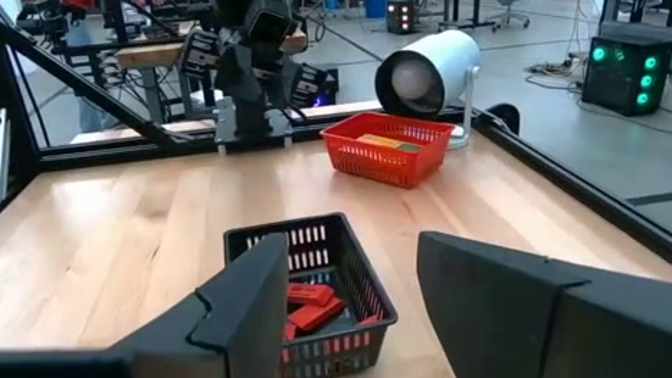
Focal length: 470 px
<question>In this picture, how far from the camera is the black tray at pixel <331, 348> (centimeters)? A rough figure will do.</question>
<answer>31 centimeters</answer>
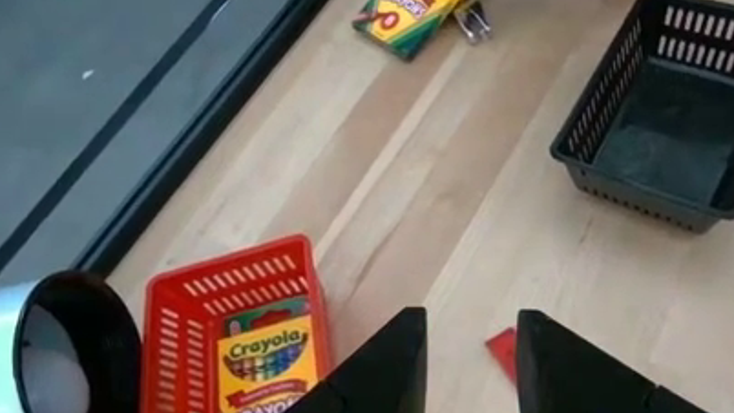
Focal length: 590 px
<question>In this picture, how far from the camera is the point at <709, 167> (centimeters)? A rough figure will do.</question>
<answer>38 centimeters</answer>
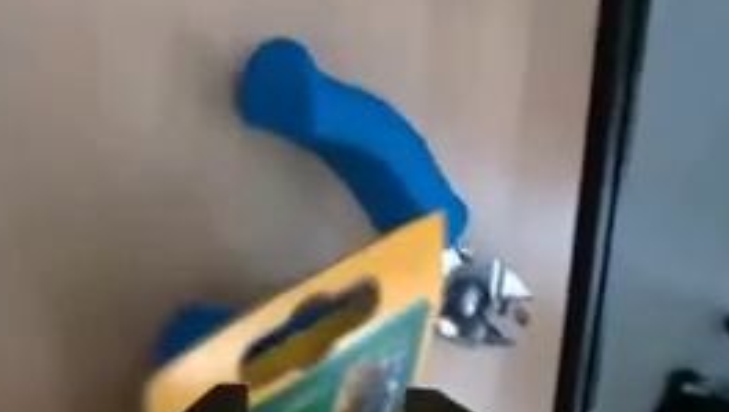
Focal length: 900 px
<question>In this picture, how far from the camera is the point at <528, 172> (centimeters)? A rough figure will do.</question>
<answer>28 centimeters</answer>
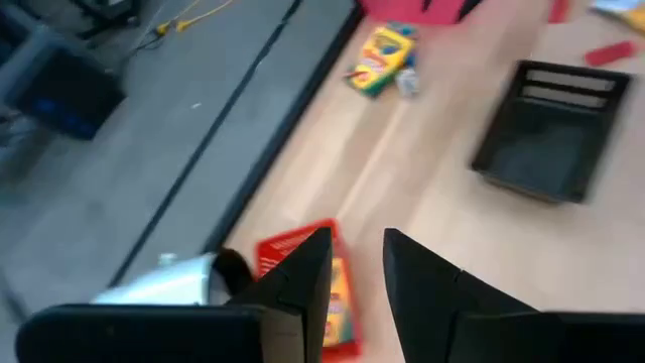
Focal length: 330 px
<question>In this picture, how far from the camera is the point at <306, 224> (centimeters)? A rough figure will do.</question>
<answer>47 centimeters</answer>
